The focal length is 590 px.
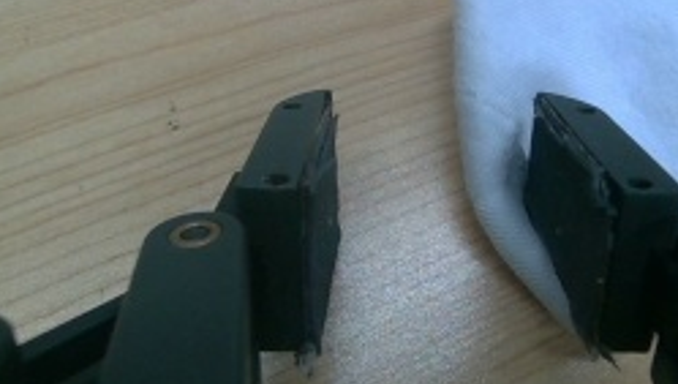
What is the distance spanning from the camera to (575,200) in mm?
79

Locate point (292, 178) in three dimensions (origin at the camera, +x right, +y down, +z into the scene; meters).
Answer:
(-0.006, -0.002, 0.075)

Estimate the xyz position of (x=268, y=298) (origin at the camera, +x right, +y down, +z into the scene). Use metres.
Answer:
(-0.009, 0.014, 0.078)

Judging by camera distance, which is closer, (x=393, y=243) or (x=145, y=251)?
(x=145, y=251)

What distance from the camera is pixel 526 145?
100mm

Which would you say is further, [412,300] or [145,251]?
[412,300]

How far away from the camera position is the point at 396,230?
10.8 centimetres

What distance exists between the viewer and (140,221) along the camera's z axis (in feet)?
0.361

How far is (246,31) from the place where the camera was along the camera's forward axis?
12.8cm

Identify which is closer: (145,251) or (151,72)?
(145,251)

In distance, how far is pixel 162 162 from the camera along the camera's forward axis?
0.377 ft

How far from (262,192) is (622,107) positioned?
69 mm

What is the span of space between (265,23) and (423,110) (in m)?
0.040

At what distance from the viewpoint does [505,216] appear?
0.099 meters

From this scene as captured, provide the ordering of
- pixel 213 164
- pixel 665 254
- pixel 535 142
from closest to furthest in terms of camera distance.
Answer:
pixel 665 254 → pixel 535 142 → pixel 213 164

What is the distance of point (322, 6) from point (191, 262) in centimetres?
7.9

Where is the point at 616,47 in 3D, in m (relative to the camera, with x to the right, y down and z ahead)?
(0.054, -0.028, 0.108)

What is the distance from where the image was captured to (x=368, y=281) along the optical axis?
0.343ft

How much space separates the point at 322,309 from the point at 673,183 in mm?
50

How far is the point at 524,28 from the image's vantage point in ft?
0.358

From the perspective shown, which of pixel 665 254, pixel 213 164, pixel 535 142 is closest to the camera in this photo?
pixel 665 254

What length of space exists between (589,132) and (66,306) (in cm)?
8.8

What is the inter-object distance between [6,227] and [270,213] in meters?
0.061
